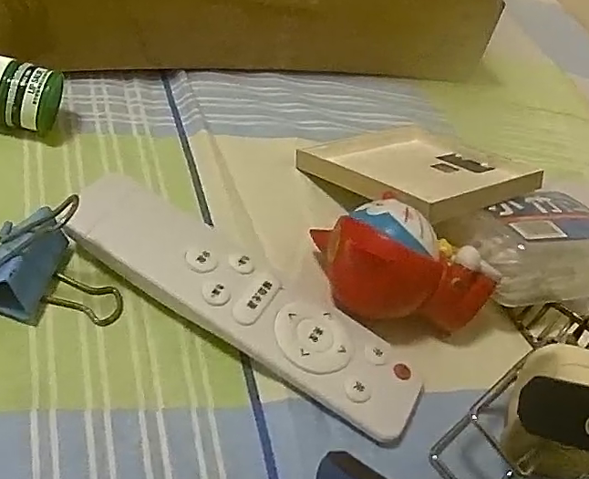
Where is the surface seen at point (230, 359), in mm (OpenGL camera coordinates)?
(-22, -42, -239)

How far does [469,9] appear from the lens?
40.0cm

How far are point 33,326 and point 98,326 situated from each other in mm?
23

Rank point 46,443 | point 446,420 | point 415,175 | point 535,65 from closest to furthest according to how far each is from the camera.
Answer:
point 46,443, point 446,420, point 415,175, point 535,65

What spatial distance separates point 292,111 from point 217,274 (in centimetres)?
14.3

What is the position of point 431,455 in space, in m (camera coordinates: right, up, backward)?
(0.052, -0.075, -0.234)

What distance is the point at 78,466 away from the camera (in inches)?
7.54

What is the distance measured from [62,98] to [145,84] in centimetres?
6.0

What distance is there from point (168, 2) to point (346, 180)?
0.123m

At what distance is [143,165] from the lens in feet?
0.975

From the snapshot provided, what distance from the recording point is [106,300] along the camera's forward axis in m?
0.239

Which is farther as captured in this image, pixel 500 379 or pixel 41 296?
pixel 500 379

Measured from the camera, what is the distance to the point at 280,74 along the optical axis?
38.3 cm

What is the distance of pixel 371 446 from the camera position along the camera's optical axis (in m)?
0.229

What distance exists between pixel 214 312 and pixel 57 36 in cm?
16.8

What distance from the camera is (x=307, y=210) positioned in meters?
0.306

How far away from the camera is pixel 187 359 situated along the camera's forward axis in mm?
233

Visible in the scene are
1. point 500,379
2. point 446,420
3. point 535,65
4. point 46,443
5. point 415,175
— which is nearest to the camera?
point 46,443

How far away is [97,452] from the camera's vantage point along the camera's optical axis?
197 millimetres

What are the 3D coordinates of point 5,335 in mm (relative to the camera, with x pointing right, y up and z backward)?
(-97, -32, -215)

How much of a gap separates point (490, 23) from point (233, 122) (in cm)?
19.6

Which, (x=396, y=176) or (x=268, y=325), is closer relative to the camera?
(x=268, y=325)

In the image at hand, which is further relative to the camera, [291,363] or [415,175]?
[415,175]
